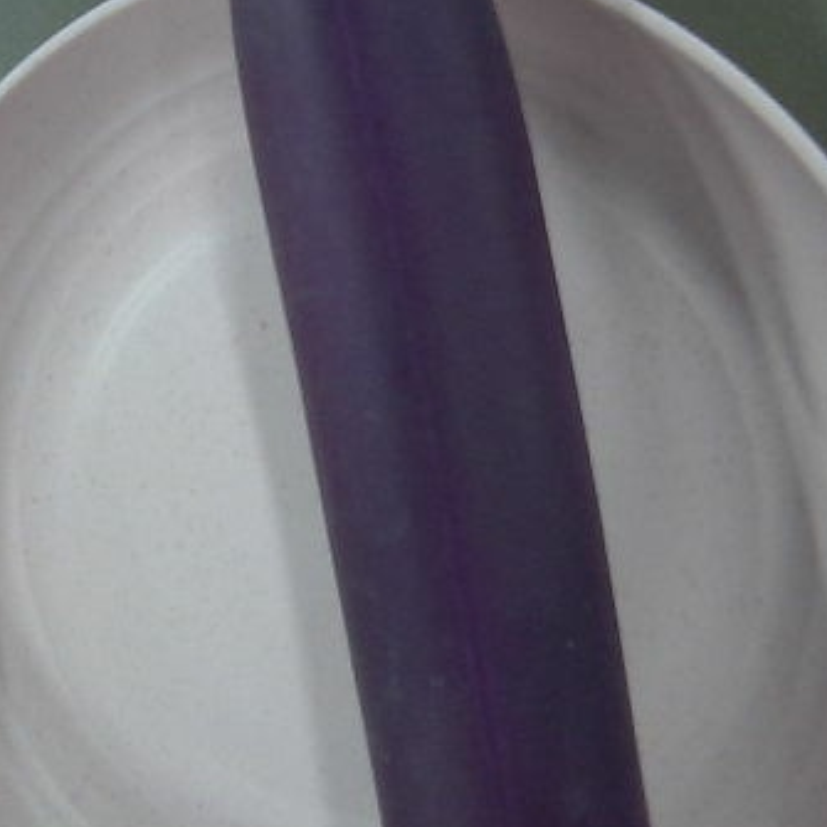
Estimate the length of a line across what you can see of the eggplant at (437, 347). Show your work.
Physical span ~ 3.8 cm
Endpoints: (299, 374), (563, 323)
Apparent span = sqrt((563 - 299)**2 + (374 - 323)**2) = 269 px
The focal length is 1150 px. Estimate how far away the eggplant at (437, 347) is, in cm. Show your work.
Depth = focal length * physical span / apparent span = 1150 * 3.8 / 269 = 16.2 cm
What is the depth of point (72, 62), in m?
0.215
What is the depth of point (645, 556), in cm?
19.6
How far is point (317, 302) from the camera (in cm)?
16.2
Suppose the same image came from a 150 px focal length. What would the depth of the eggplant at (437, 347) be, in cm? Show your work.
Depth = focal length * physical span / apparent span = 150 * 3.8 / 269 = 2.1 cm
